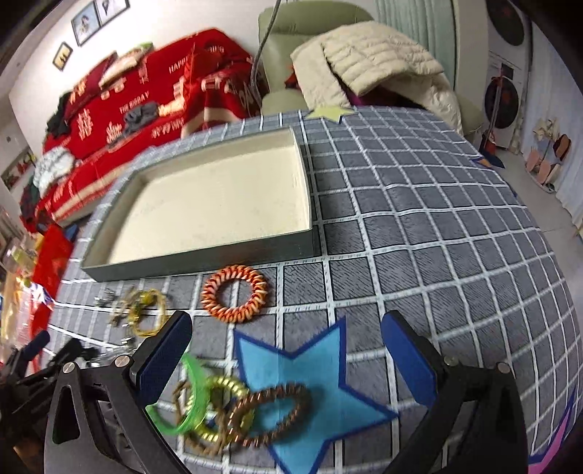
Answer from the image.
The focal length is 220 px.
* **estimated 3D distance, point (x=427, y=177) to point (x=199, y=177):** 32.1 centimeters.
* **point (x=357, y=142) depth value:** 30.5 centimeters.
* **distance between point (x=156, y=276) and point (x=357, y=142):** 32.8 centimeters.
* **further back: point (x=199, y=177) or point (x=225, y=251):** Point (x=199, y=177).
